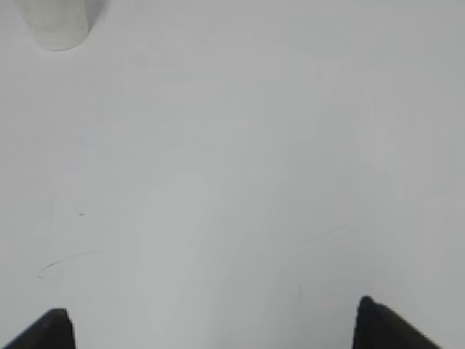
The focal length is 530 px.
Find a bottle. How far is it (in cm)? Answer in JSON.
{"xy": [54, 13], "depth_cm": 47.4}
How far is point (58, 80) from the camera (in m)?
0.49
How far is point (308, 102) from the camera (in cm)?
45.7
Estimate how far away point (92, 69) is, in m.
0.49
